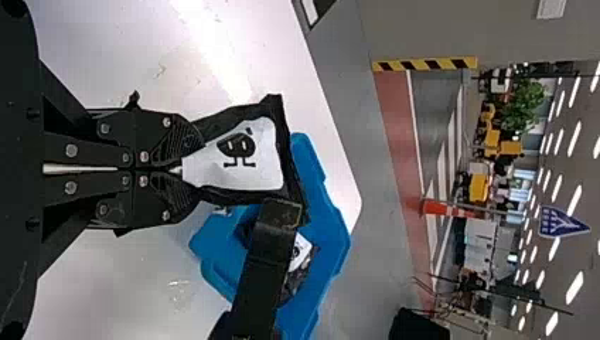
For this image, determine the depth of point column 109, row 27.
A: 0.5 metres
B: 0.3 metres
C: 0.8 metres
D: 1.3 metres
B
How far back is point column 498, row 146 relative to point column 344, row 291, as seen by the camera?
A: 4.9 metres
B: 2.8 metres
A
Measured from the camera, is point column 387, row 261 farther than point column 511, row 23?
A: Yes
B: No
A
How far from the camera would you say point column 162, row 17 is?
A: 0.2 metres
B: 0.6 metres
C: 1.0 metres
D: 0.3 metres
D
